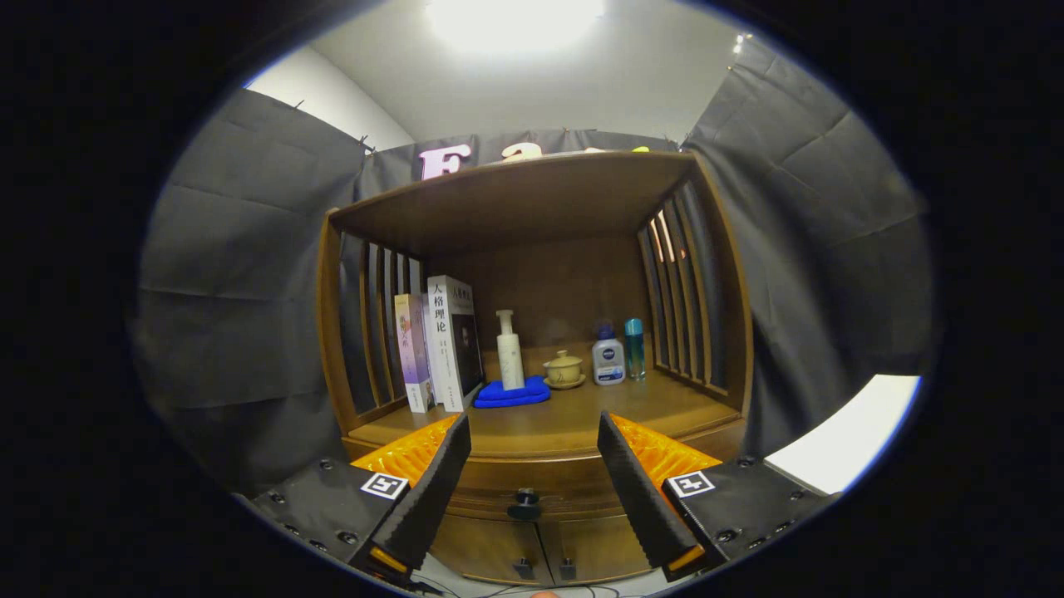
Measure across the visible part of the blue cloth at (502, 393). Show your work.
True size ≈ 12.6 cm
Opposite edges: (476, 397), (548, 387)
Size in the image = √((548 − 476)² + (397 − 387)²) = 73 px
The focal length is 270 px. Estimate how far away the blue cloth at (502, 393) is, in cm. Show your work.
Depth = focal length × true size ÷ size in the image = 270 × 12.6 ÷ 73 = 46.6 cm
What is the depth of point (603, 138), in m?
1.416
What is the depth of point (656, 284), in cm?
55.0
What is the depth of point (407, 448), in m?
0.097
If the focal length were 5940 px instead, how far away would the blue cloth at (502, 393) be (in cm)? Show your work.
Depth = focal length × true size ÷ size in the image = 5940 × 12.6 ÷ 73 = 1025.3 cm
